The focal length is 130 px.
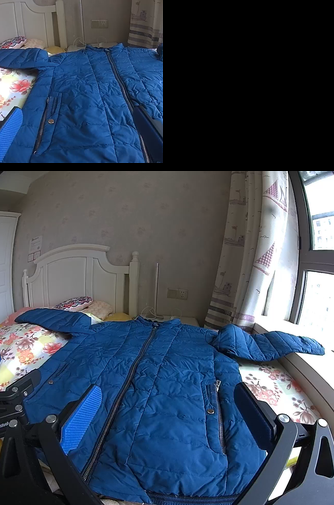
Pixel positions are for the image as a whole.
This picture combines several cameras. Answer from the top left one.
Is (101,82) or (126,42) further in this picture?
(126,42)

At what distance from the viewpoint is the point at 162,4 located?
2.210 ft

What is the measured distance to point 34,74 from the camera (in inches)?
19.10

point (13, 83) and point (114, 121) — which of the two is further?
point (13, 83)

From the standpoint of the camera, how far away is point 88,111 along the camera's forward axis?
0.277 meters

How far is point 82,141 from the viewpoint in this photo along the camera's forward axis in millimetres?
214

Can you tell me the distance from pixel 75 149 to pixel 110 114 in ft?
0.353

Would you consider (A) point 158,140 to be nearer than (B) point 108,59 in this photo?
Yes

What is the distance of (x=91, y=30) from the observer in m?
1.293

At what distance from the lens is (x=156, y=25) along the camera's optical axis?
0.793 meters

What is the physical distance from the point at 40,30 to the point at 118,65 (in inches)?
41.06

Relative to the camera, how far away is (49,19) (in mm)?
1191

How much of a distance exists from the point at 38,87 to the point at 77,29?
1.061 metres

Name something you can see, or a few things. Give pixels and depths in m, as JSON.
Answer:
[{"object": "white headboard", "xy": [9, 19], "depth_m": 1.146}, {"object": "blue quilted jacket", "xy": [91, 101], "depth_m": 0.307}]

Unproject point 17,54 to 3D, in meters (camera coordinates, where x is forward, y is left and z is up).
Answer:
(0.514, 0.274, 0.111)

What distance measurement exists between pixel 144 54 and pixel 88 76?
32.7 cm

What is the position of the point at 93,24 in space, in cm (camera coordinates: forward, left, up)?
(126.4, -13.0, 57.6)

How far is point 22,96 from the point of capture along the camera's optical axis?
36.7cm
